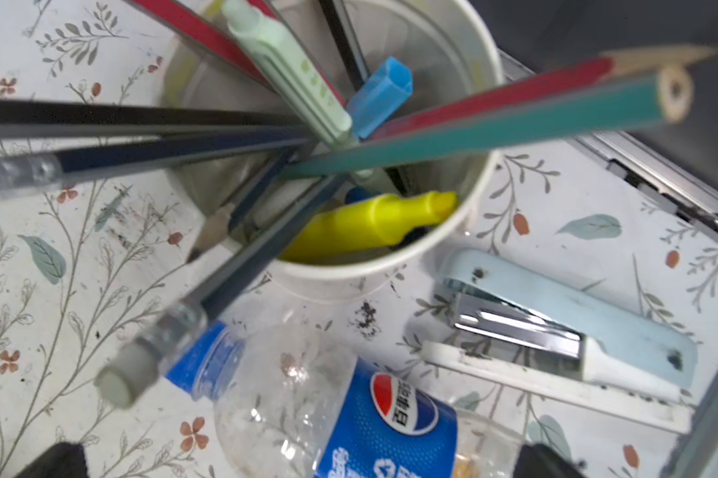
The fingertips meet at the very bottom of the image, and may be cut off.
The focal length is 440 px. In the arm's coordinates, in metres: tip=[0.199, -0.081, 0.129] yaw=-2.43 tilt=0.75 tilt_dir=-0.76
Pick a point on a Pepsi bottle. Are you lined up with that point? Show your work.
Pepsi bottle: at (391, 464)
Where the gripper would land if lowered vertically: (312, 421)
Error right in the picture ≈ 0.026 m
Error up in the picture ≈ -0.012 m
Picture right, in the arm's axes = (cos(yaw), sin(yaw)) = (cos(-2.43), sin(-2.43)) = (-0.757, -0.653)
Picture up, in the arm's axes = (-sin(yaw), cos(yaw)) = (0.653, -0.757)
Move = error right * picture right + error up * picture up = 0.026 * (-0.757, -0.653) + (-0.012) * (0.653, -0.757) = (-0.028, -0.008) m
Target = tip + move = (0.199, -0.081) + (-0.028, -0.008) = (0.171, -0.089) m
Length of the move = sqrt((-0.028)^2 + (-0.008)^2) = 0.029 m
Lined up (within 0.02 m)? 0.029 >= 0.02, so no
